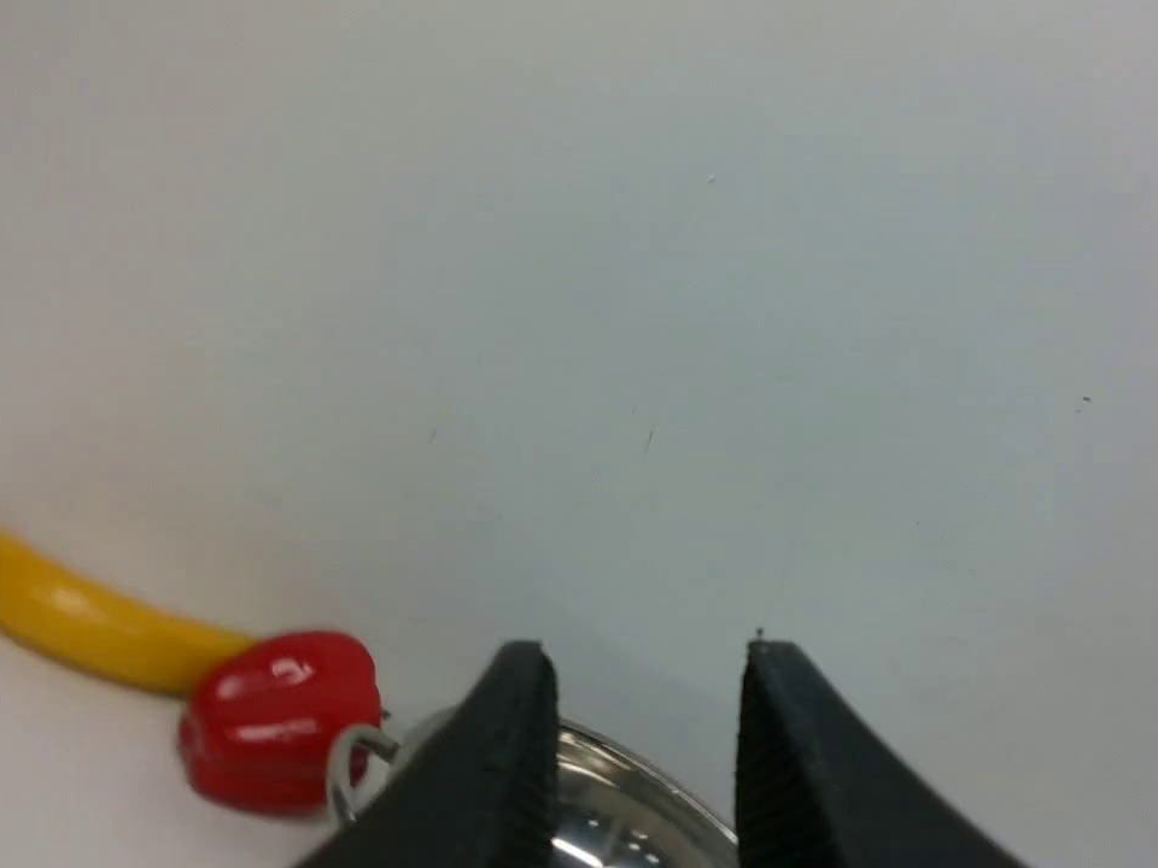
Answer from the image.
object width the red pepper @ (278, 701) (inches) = 3.4
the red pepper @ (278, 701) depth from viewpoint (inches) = 18.9
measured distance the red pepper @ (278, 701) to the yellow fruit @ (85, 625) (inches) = 3.6
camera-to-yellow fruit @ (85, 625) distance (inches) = 18.9
